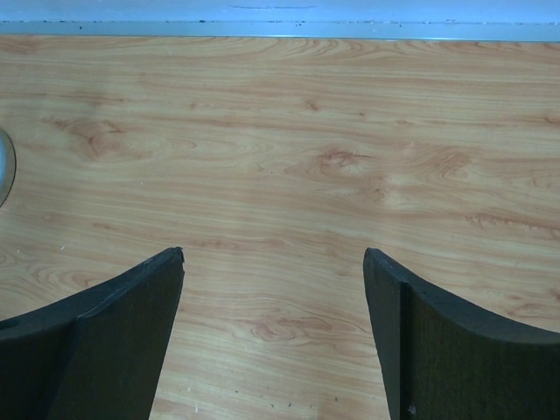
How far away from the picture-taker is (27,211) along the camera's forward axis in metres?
0.484

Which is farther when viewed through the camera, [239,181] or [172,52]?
[172,52]

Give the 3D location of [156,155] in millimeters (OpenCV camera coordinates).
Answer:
(-151, -67, 460)

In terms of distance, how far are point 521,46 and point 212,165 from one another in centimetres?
36.3

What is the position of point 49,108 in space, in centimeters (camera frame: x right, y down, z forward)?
(-31.3, -13.8, 51.2)

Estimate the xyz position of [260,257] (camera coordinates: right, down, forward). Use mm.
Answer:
(-21, 51, 404)

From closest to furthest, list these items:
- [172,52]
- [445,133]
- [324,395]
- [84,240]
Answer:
1. [324,395]
2. [445,133]
3. [84,240]
4. [172,52]

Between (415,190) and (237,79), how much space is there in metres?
0.248

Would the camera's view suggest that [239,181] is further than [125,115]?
No

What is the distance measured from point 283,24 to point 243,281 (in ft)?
1.043

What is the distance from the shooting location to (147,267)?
0.120 m

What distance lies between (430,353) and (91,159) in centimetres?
49.2

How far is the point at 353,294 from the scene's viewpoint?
376 millimetres

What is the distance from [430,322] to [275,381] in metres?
0.330

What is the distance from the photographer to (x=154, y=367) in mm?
120

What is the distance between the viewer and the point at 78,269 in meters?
0.449

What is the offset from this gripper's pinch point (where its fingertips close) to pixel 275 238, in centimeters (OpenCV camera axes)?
(-0.2, 1.2, 25.6)

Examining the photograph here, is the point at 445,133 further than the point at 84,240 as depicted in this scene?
No

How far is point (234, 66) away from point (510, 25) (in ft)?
1.045

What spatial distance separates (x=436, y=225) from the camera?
373 mm

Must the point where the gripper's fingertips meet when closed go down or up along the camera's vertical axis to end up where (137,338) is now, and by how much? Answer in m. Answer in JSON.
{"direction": "down", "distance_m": 0.017}

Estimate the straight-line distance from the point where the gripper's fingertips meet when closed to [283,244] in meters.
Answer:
0.254

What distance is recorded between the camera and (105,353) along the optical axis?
88mm

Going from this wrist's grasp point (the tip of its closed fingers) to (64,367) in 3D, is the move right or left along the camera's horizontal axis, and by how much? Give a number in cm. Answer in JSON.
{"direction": "left", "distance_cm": 3.8}

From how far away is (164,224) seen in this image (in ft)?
1.435

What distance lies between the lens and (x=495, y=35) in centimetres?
40.9

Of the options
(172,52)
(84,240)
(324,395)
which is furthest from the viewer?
(172,52)
